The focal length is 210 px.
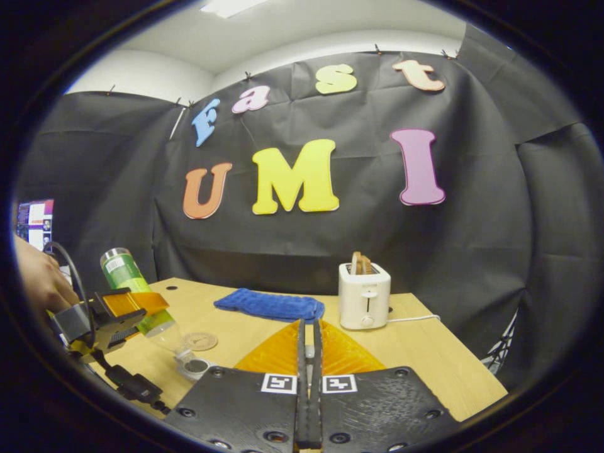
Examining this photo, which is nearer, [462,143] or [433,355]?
[433,355]

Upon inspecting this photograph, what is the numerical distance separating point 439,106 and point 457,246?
61.7cm

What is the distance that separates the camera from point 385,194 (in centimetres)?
63.1

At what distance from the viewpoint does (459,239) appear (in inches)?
20.39

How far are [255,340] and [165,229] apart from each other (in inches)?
39.51

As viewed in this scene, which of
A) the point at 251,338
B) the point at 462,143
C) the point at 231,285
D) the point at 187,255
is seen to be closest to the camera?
the point at 251,338

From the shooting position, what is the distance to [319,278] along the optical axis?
29.00 inches

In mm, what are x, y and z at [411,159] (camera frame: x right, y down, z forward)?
(359, -256, 570)

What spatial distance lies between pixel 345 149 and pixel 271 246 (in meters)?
0.518

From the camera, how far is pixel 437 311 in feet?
1.794

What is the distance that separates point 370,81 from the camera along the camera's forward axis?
675 millimetres

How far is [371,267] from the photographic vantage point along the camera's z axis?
22.51 inches

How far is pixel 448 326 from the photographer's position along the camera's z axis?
1.670 ft

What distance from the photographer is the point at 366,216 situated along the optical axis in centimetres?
66.4

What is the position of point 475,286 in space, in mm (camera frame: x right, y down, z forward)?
(596, 233, 474)

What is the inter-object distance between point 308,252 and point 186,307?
524 mm

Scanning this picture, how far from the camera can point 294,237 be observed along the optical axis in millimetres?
768

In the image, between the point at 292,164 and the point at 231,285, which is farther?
the point at 231,285

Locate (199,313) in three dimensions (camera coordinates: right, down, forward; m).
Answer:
(-0.352, 0.329, 0.562)

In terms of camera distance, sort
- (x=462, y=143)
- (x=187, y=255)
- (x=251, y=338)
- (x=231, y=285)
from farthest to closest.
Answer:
(x=187, y=255) → (x=231, y=285) → (x=462, y=143) → (x=251, y=338)

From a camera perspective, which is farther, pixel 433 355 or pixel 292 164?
pixel 292 164

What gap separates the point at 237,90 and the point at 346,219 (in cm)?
118.9

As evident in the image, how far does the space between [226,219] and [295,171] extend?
0.398 metres
